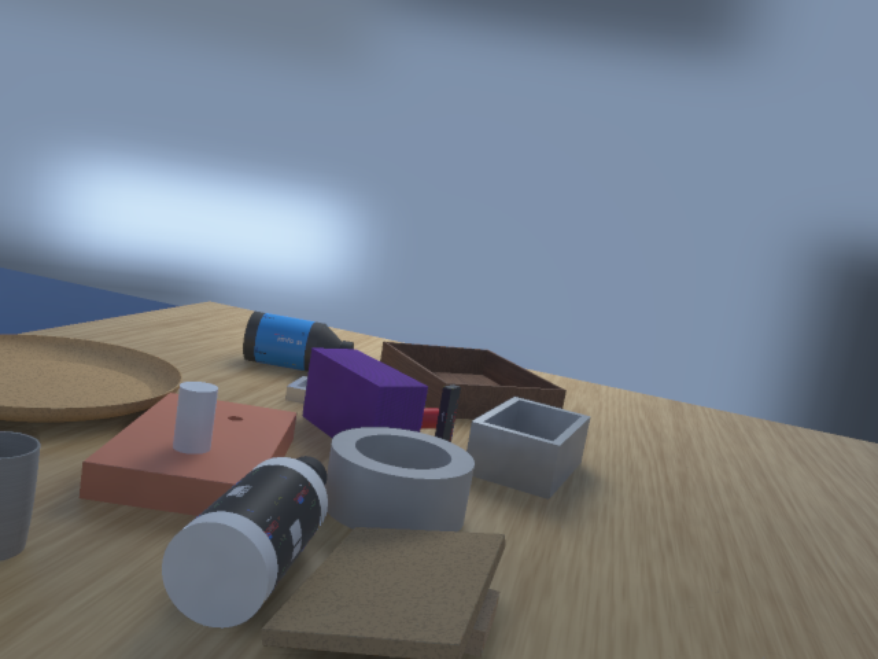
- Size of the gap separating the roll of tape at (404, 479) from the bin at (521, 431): 6.6 cm
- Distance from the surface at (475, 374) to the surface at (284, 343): 29.9 cm
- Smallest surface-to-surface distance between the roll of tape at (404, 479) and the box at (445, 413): 8.6 cm
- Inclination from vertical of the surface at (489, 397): 0 deg
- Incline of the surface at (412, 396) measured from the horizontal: 90 deg
